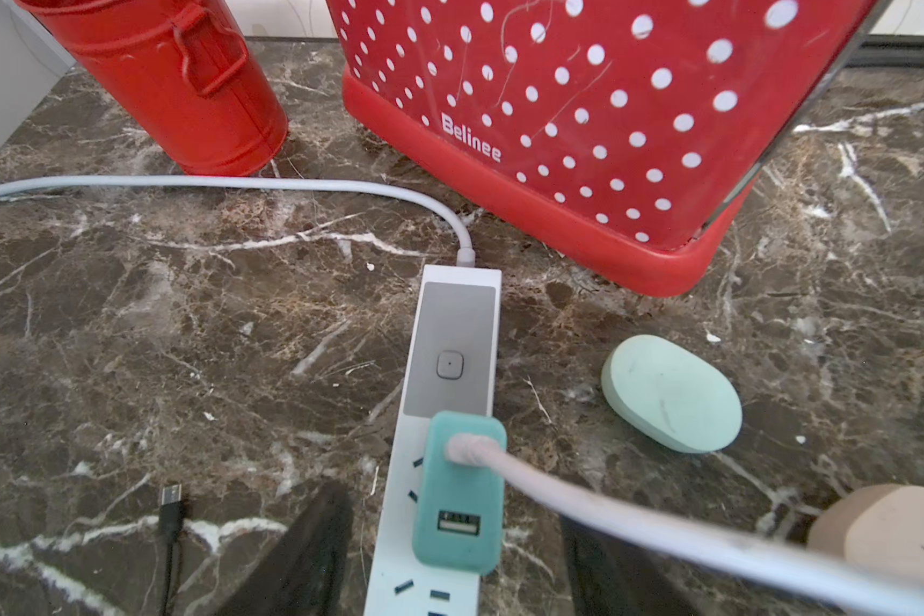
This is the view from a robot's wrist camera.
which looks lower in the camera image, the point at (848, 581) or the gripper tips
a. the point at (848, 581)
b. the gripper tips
a. the point at (848, 581)
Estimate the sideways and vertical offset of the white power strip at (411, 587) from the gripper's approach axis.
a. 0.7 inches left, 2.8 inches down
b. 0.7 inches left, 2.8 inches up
a. 0.7 inches left, 2.8 inches down
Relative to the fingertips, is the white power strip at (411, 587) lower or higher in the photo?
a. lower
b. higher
a. lower
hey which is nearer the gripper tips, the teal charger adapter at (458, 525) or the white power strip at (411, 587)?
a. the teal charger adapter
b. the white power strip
a. the teal charger adapter
